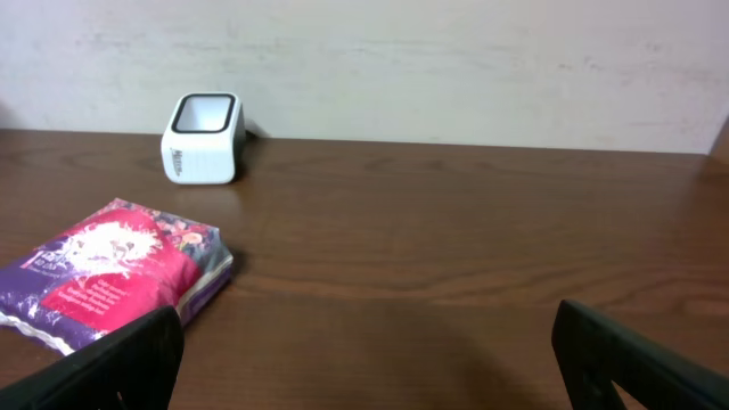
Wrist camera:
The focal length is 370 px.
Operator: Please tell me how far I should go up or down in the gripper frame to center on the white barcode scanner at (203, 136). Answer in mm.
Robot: down: 41 millimeters
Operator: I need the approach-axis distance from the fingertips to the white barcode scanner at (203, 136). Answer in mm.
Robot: 371 millimeters
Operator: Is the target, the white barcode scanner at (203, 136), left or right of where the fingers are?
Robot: left
